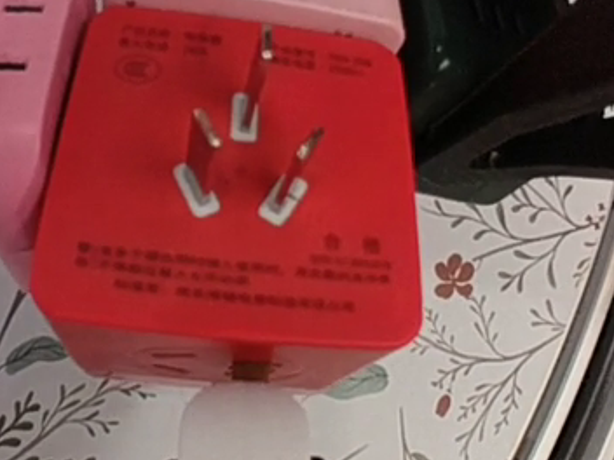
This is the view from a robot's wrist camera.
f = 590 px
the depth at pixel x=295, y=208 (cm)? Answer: Relative to the camera, pixel x=295, y=208 sits at a depth of 9.2 centimetres.
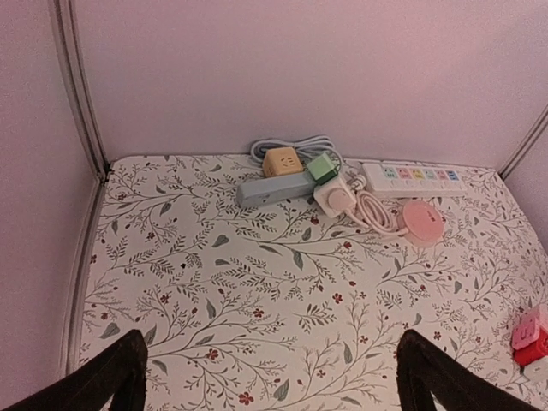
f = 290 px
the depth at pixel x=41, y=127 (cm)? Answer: Relative to the camera, pixel x=41, y=127 sits at a depth of 32.5 centimetres.
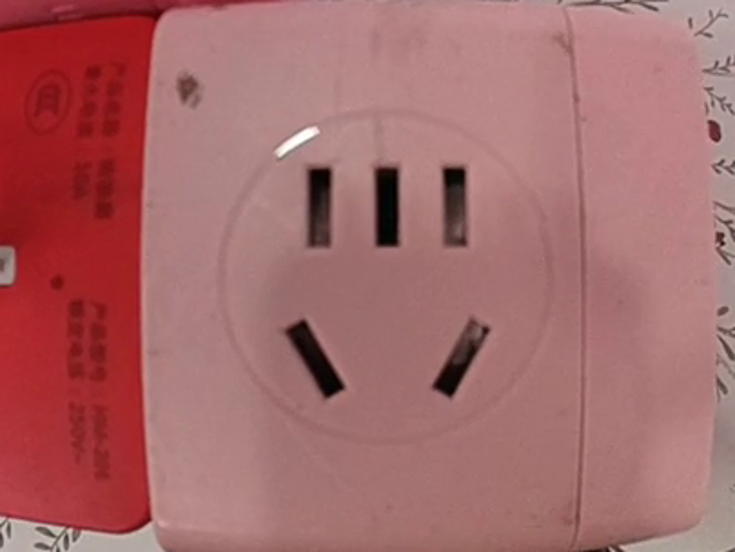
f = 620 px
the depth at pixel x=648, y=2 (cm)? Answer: Relative to the camera, pixel x=648, y=2 sits at a depth of 15.2 centimetres.
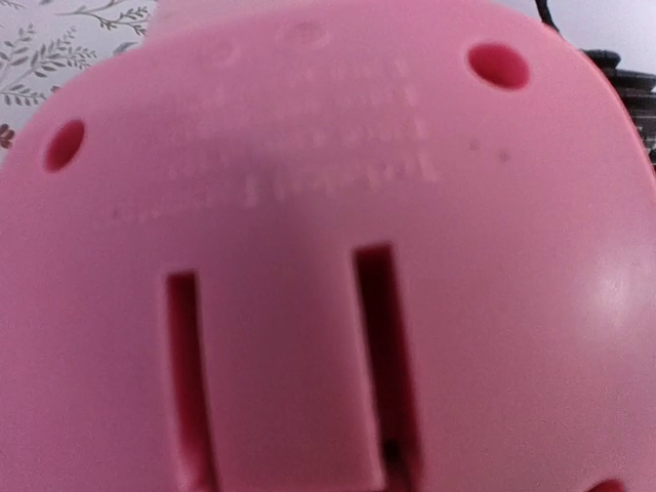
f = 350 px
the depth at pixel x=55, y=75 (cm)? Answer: Relative to the camera, pixel x=55, y=75 sits at a depth of 15.8 centimetres.
